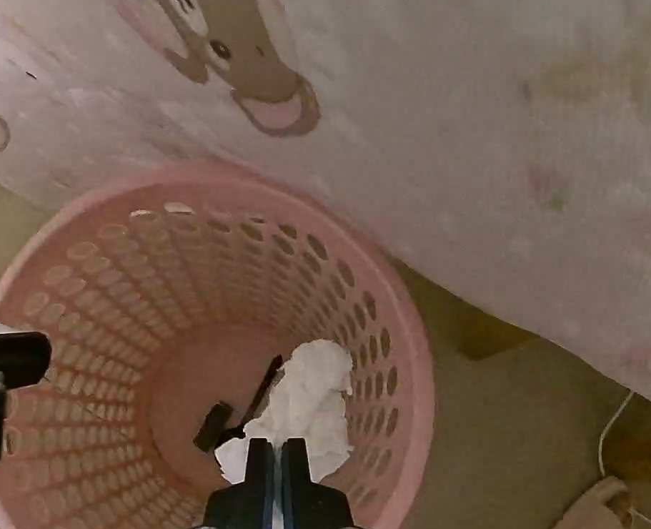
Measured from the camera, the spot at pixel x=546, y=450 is 39.3 cm away.
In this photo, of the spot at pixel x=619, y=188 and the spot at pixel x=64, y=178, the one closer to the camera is the spot at pixel x=619, y=188.
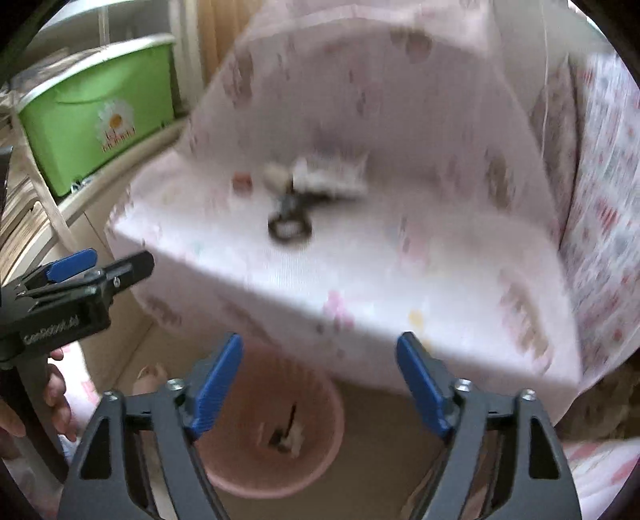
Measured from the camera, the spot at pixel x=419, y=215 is 23.5 cm away.
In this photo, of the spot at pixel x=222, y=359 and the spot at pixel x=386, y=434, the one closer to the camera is the spot at pixel x=222, y=359.
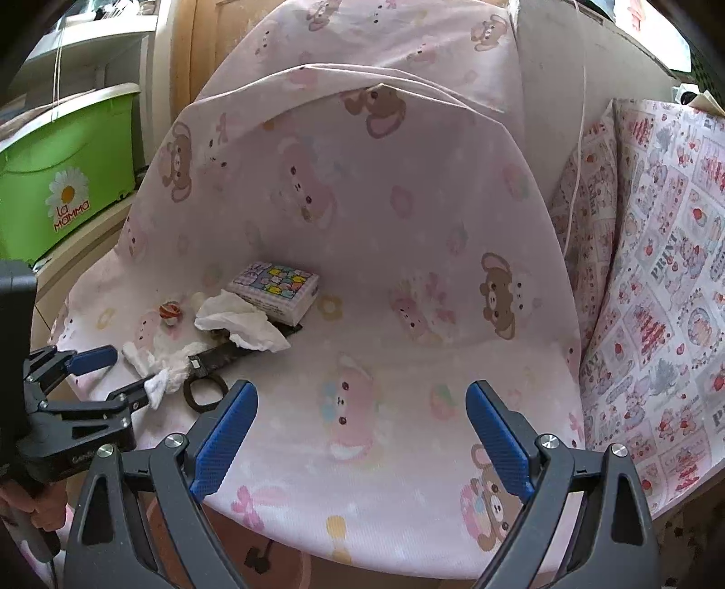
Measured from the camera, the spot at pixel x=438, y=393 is 20.4 cm away.
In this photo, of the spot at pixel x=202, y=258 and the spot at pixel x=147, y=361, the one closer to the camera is the spot at pixel x=147, y=361.
